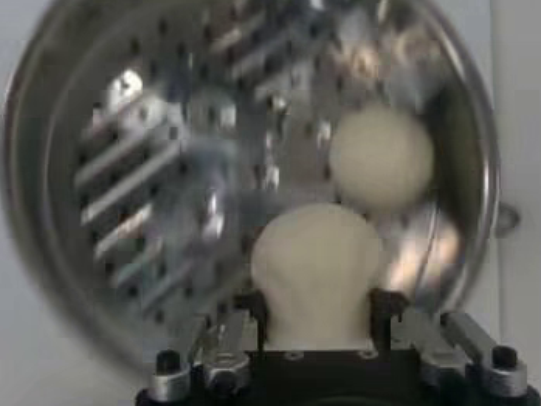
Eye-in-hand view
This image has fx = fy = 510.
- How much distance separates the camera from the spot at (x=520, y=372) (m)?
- 0.147 metres
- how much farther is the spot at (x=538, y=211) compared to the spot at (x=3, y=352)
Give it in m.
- 0.101 metres
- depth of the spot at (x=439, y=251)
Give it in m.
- 0.335 metres
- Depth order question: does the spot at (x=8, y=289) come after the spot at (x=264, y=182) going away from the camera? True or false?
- true
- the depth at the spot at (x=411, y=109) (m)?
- 0.365 metres
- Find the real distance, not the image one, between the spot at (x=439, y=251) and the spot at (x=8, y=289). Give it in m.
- 0.372 metres
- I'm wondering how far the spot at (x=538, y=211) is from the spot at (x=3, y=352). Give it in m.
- 0.556 metres
